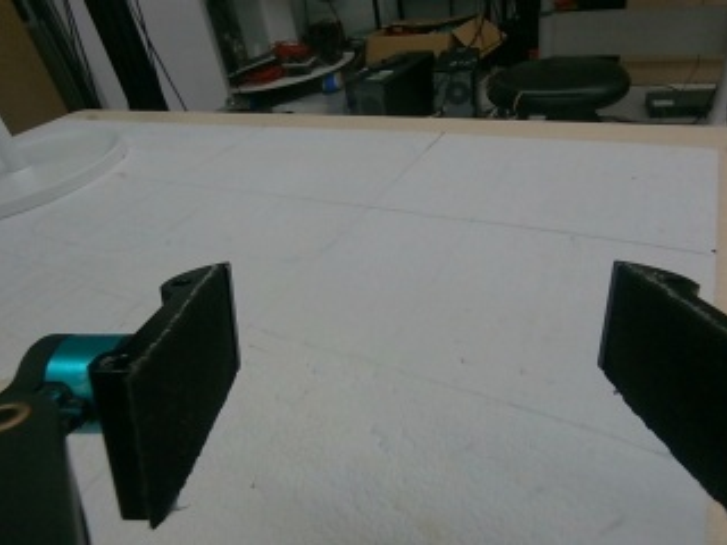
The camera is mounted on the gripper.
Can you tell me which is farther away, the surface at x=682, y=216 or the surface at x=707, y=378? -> the surface at x=682, y=216
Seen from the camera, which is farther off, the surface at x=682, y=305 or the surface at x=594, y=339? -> the surface at x=594, y=339
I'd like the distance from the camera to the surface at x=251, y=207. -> roughly 364 mm
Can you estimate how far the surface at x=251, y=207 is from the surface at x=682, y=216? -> roughly 275 mm
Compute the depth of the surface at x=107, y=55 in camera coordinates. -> roughly 1415 mm
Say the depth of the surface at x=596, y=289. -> roughly 230 mm
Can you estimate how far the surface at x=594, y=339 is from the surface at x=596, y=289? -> roughly 34 mm
